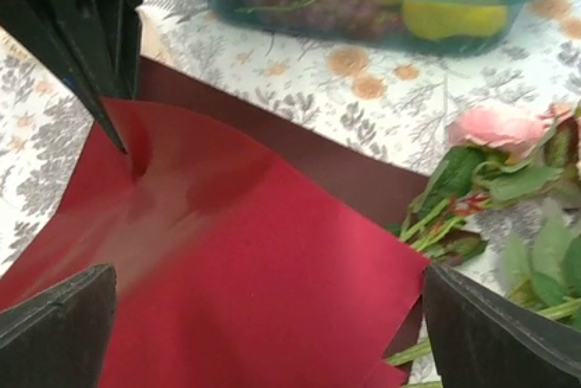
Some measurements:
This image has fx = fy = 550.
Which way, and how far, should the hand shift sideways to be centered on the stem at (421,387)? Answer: Right: 3.6 in.
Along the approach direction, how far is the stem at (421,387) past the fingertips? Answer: 1.8 in.
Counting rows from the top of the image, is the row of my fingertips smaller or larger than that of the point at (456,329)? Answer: Smaller.
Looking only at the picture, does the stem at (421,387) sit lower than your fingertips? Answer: Yes.
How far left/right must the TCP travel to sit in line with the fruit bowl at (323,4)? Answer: Right: 1.8 in.
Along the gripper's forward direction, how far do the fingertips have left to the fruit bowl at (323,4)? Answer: 14.6 in.
